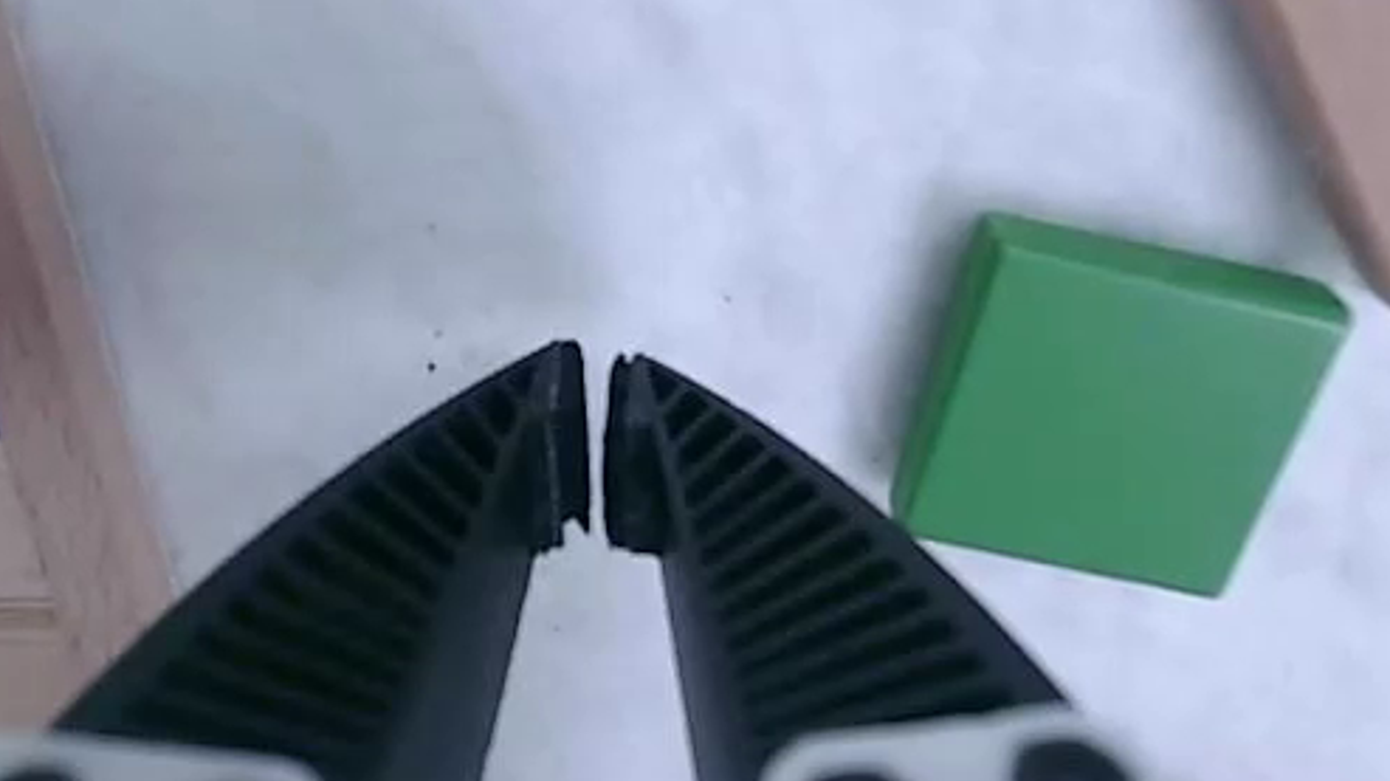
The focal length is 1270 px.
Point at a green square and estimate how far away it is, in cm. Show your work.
Position in the image: (1120, 404)
Edges: (924, 366), (1294, 446)
Span in the image = √((1294 − 924)² + (446 − 366)²) = 379 px
Actual span ≈ 3.7 cm
Distance from the camera = focal length × actual span / span in the image = 1270 × 3.7 / 379 = 12.4 cm
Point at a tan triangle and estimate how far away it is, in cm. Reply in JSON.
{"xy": [1380, 49], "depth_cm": 11.5}
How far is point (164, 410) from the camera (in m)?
0.142
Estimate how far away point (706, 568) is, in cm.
9.7
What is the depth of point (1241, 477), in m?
0.129
